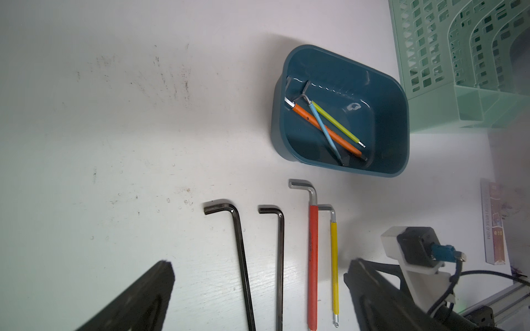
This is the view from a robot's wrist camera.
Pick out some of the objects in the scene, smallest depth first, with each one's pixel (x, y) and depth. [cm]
- orange hex key: [297, 109], 31.6 cm
- dark blue plastic bin: [368, 102], 36.9 cm

